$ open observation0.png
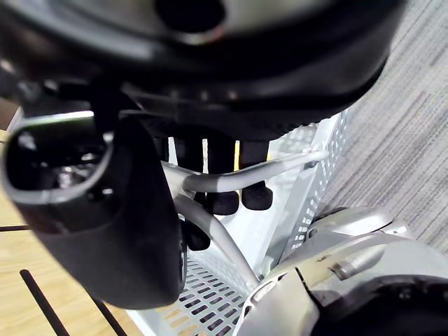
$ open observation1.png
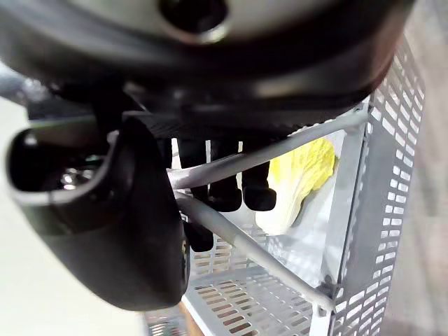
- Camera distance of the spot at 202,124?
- 6.3 cm
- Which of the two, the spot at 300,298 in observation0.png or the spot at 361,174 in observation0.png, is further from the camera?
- the spot at 361,174 in observation0.png
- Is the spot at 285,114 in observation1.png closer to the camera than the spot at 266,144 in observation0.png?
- yes
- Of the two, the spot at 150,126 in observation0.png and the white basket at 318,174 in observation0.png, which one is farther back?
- the white basket at 318,174 in observation0.png
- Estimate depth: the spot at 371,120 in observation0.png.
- 57.0 cm
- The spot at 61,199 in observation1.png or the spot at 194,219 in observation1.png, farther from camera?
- the spot at 194,219 in observation1.png
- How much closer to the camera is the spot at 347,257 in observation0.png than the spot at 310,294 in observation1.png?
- 2.5 cm
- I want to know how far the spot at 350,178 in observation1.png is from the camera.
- 14.5 cm
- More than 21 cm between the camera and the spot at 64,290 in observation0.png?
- yes
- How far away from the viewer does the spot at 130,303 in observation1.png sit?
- 7.0 cm
